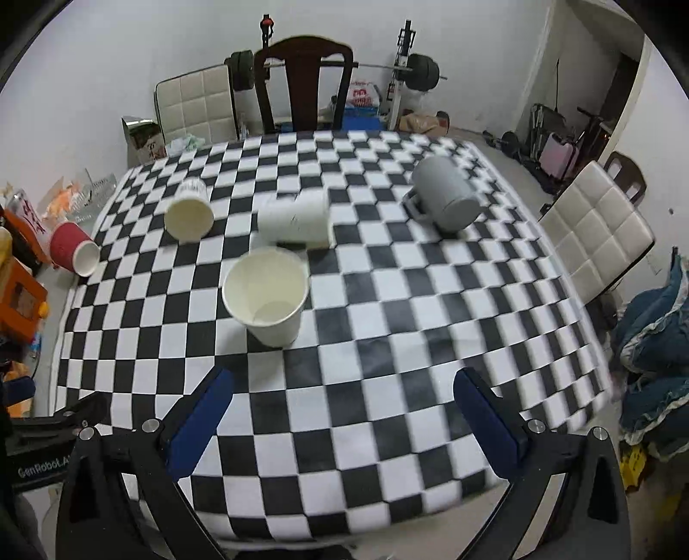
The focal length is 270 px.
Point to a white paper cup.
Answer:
(268,297)

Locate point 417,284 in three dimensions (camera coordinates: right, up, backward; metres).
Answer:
(0.093, 0.010, -0.321)

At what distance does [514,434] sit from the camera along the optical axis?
0.213ft

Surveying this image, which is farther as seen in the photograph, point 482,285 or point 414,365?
point 482,285

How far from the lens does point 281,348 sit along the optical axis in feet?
0.879

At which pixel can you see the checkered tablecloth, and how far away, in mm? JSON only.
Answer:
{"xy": [388, 345], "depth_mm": 278}

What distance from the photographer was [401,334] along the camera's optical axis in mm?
286

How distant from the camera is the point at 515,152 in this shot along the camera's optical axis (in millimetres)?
2037

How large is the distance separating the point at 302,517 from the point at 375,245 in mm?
331

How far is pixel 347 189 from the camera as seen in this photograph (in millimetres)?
407

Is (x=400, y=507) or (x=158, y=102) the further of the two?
(x=158, y=102)

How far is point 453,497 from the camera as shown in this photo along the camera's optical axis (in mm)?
192

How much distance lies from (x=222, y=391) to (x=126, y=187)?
59.8 centimetres

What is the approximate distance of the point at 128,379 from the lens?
228mm

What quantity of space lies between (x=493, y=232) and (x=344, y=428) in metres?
0.377

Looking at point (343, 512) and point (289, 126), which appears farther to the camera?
point (289, 126)

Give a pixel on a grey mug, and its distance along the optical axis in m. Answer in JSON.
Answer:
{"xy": [446, 200], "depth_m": 0.330}

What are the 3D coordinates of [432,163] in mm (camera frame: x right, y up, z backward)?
(134, 194, -349)

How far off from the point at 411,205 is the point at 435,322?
19.0 centimetres

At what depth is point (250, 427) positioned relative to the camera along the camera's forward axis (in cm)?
22.3

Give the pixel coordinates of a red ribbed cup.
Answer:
(73, 252)
